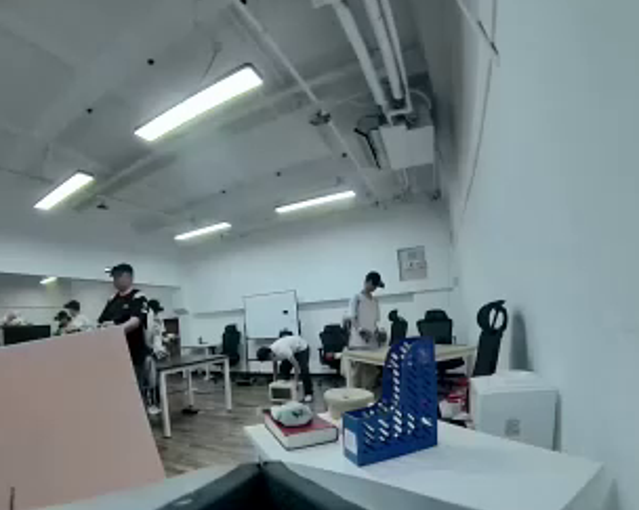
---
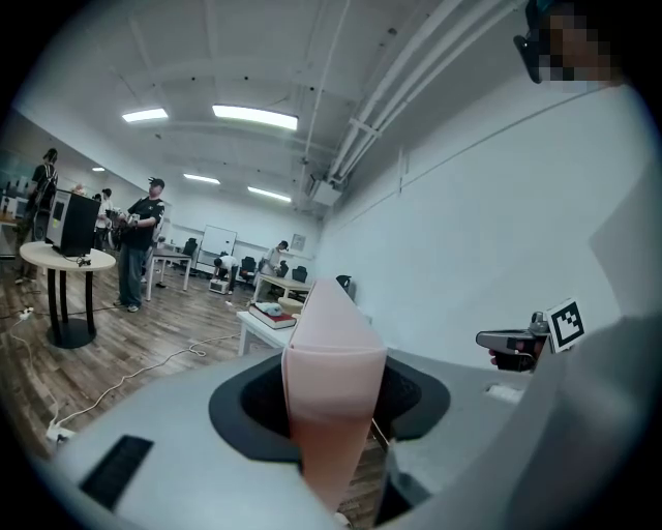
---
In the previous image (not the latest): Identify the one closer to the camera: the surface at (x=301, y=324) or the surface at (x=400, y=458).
the surface at (x=400, y=458)
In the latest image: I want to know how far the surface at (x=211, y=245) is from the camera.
479 centimetres
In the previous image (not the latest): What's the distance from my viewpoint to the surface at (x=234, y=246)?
679 centimetres
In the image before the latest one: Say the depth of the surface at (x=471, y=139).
219 centimetres
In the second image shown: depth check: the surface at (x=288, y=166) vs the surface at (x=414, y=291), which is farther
the surface at (x=288, y=166)
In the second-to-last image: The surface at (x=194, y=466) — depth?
208 centimetres
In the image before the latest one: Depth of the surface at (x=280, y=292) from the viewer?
632 centimetres
